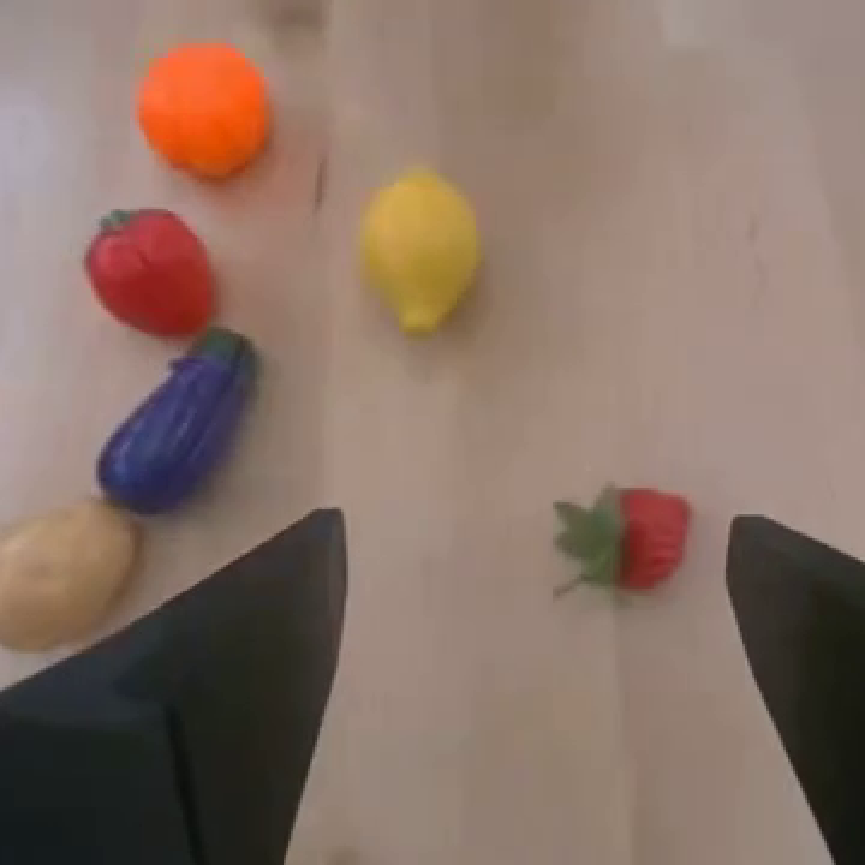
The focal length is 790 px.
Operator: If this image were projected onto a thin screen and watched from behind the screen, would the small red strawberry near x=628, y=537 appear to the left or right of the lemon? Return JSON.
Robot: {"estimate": "left"}
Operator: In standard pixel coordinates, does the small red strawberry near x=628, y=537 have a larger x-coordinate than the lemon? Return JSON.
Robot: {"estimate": "yes"}
